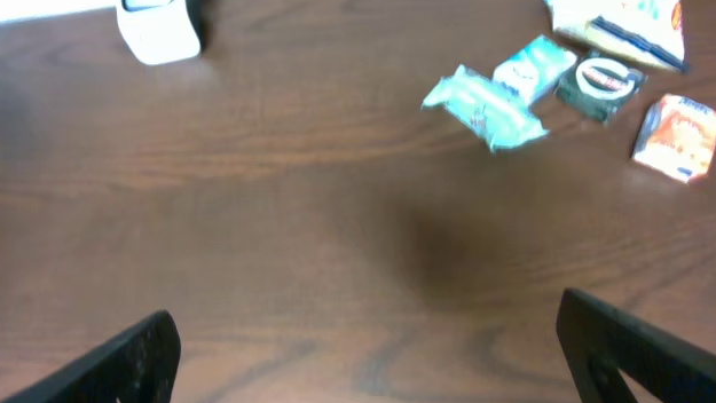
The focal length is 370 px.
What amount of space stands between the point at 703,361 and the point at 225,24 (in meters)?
0.591

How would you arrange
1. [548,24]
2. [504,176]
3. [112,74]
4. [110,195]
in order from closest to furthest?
[504,176]
[110,195]
[548,24]
[112,74]

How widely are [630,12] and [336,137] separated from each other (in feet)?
1.045

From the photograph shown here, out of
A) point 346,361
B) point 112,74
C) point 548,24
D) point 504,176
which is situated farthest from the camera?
point 112,74

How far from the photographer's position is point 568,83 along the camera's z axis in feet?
1.262

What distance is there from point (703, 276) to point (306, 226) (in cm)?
34.7

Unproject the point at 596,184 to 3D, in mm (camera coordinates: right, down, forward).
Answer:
(229, -16, 355)

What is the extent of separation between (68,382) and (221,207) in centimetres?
34.0

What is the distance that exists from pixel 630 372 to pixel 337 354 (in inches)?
10.65

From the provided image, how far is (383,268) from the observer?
0.341 metres

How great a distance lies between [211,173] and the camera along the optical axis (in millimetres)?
410

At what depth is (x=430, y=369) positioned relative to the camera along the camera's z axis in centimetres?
30.1

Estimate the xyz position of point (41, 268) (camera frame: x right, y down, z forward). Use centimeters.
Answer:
(-32.7, 6.9, 38.0)

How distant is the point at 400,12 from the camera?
0.492 metres

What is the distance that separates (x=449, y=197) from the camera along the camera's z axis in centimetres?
36.6

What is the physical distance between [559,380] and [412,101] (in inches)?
11.90

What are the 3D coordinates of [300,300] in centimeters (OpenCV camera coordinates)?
(-5.2, 9.0, 33.7)

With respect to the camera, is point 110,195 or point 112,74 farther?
point 112,74

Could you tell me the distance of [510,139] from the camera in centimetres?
36.4

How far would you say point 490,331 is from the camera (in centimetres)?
30.8

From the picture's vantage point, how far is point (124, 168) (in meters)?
0.425

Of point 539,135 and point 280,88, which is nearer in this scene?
point 539,135

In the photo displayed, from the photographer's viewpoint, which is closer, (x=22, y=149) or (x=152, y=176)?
(x=152, y=176)
